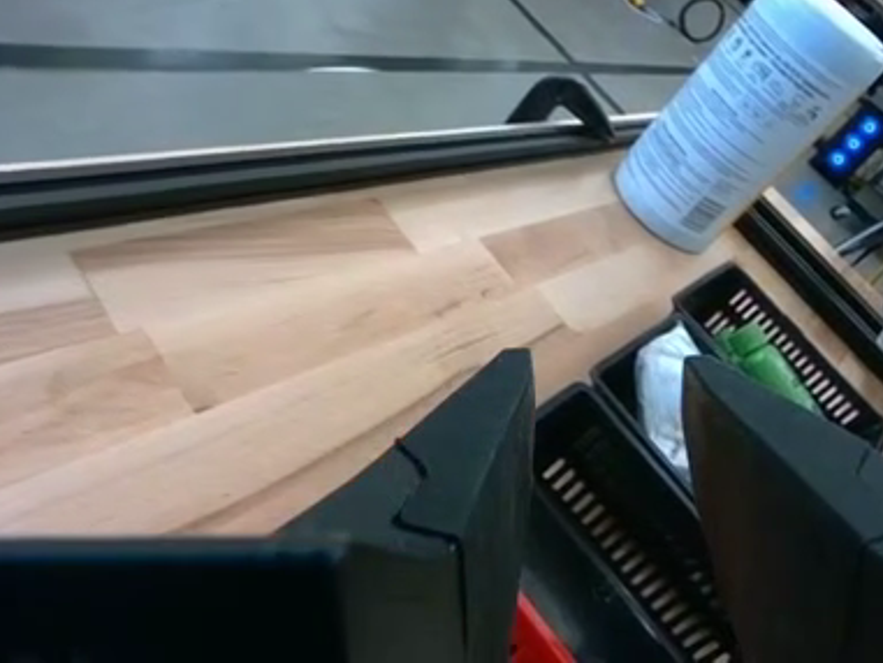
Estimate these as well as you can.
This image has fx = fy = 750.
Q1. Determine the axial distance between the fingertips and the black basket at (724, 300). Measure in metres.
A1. Still 0.392 metres.

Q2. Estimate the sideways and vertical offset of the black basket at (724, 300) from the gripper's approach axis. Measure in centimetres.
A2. It's 11.8 centimetres to the right and 15.6 centimetres down.

